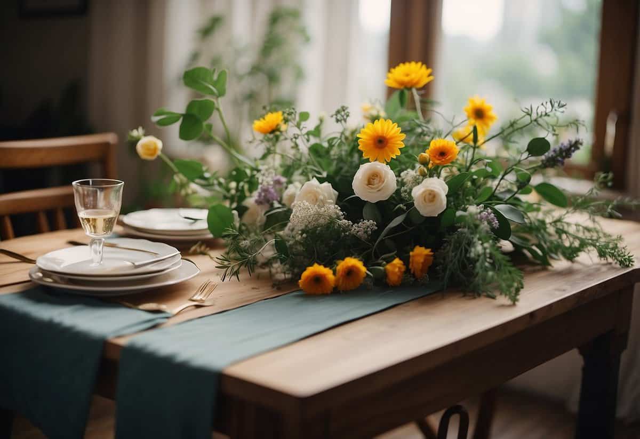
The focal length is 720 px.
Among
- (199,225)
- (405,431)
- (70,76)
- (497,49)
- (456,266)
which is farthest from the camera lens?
(70,76)

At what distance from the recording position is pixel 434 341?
1.02 metres

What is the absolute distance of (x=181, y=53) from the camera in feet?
11.8

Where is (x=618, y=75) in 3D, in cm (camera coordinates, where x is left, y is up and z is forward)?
(-113, 55, 272)

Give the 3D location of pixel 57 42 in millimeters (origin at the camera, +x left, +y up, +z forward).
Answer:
(1561, 1051, 4270)

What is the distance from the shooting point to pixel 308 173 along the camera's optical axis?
1.51 metres

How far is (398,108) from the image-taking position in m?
1.63

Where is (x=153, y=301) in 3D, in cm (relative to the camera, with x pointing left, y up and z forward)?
(27, -13, 118)

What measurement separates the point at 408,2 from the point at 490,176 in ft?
6.50

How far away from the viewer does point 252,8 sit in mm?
3379

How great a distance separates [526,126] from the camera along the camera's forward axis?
53.4 inches

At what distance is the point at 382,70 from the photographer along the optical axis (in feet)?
11.0

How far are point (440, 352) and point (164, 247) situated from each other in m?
0.61

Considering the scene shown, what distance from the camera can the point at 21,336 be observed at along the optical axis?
1.09 metres

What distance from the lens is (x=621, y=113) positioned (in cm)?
273

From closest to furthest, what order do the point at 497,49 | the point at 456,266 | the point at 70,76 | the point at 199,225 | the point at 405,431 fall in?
the point at 456,266 < the point at 199,225 < the point at 405,431 < the point at 497,49 < the point at 70,76

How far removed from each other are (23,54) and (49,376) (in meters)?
3.89

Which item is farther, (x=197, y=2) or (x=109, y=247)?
(x=197, y=2)

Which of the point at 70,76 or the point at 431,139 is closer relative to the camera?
the point at 431,139

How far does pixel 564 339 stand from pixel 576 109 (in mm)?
1777

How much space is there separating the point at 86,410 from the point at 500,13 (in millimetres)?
2675

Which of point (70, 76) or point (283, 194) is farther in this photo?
point (70, 76)

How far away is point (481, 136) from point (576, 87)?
1.64 meters
